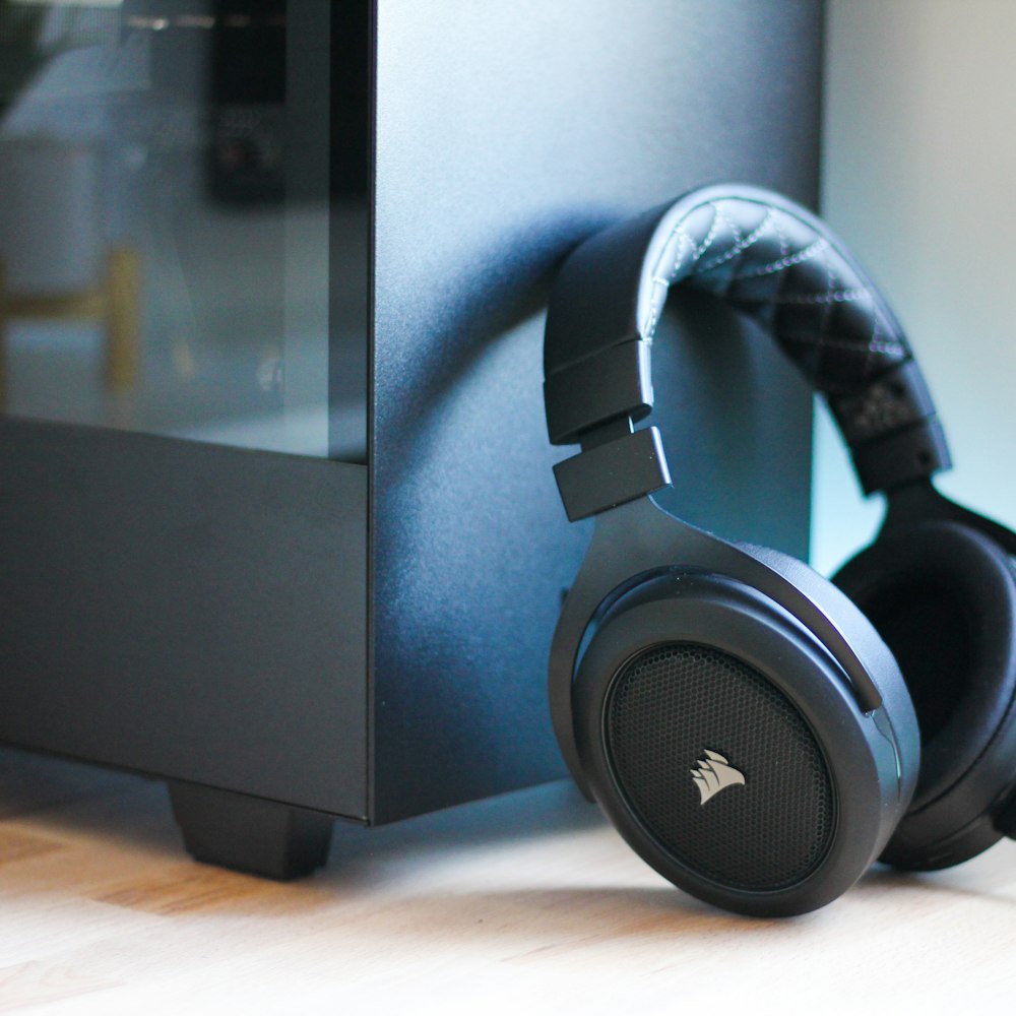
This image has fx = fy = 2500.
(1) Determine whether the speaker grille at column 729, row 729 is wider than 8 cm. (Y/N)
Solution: N
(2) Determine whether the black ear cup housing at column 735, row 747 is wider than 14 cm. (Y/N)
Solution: N
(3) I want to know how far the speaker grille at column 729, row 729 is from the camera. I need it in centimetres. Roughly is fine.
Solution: It's about 68 cm away.
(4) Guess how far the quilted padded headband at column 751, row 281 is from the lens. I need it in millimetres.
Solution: 789 mm, roughly.
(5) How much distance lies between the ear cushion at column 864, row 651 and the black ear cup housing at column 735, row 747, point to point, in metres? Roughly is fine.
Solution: Roughly 0.05 m in a straight line.
